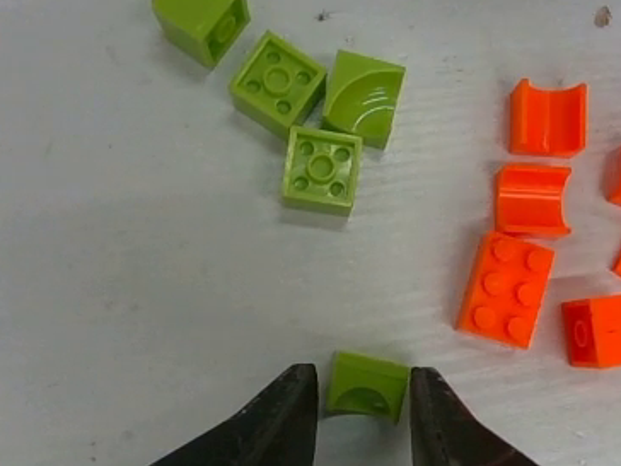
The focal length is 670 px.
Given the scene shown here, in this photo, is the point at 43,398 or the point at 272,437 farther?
the point at 43,398

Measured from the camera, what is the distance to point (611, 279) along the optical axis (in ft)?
0.509

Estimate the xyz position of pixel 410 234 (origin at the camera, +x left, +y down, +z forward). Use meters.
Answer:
(-0.024, 0.001, 0.158)

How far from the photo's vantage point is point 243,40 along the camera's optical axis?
0.166 m

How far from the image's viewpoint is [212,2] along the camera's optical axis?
5.98 inches

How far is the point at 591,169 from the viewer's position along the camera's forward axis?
160mm

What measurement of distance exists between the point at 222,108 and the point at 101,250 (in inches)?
1.68

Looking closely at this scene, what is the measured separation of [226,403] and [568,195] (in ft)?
0.314

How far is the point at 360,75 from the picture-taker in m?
0.152

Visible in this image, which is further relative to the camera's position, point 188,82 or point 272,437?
point 188,82

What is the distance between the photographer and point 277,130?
157 millimetres

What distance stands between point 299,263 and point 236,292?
0.016 metres

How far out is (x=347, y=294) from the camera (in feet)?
0.511

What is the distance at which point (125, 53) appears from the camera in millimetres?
166

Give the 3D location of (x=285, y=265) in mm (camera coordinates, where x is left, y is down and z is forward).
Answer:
(5, 8, 157)

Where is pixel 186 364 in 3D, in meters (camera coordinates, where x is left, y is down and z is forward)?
(0.028, 0.030, 0.154)

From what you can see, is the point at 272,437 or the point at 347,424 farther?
the point at 347,424

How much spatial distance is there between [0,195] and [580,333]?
135mm

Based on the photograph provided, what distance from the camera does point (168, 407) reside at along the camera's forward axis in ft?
0.499

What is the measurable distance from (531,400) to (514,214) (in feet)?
0.146

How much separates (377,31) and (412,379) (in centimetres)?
8.4
